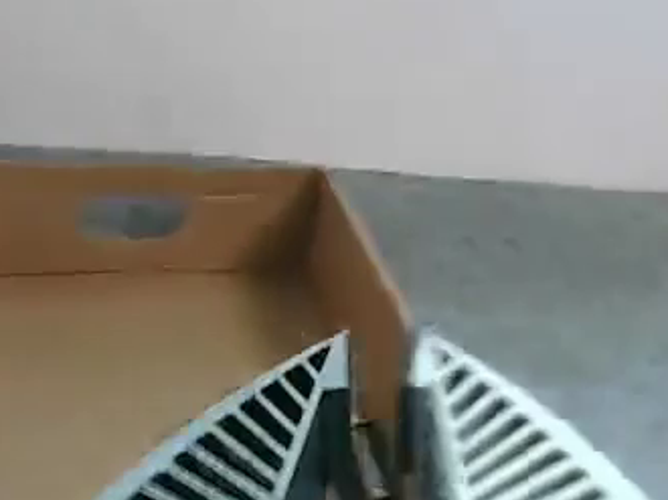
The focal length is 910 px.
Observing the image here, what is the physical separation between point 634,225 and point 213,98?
0.27 m

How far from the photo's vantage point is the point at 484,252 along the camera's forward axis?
19.84 inches

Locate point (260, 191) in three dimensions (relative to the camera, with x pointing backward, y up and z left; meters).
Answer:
(-0.425, 0.027, 0.034)

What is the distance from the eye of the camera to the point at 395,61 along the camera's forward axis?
19.82 inches

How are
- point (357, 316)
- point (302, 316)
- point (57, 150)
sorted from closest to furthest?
point (357, 316) < point (302, 316) < point (57, 150)

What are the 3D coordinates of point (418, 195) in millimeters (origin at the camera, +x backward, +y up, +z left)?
(-532, 32, -49)

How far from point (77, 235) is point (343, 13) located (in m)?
0.18

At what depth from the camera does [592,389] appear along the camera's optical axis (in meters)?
0.44

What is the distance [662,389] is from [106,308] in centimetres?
27.3

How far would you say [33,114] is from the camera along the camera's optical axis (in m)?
0.48

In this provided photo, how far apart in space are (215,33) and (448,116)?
0.487ft

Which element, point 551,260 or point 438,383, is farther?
point 551,260

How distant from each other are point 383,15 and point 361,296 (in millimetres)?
167

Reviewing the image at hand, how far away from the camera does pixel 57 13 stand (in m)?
0.45

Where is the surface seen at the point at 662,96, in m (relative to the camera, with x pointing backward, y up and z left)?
(-0.563, 0.097, -0.208)

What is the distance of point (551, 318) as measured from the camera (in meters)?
0.47

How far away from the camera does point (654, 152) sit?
0.59 metres

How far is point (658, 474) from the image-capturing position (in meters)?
0.41

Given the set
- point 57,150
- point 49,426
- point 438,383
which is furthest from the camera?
point 57,150

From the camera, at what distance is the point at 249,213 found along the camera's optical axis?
43.3 centimetres

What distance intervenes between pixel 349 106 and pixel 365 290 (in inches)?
6.09

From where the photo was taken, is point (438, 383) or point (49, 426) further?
point (49, 426)

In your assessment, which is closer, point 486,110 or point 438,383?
point 438,383
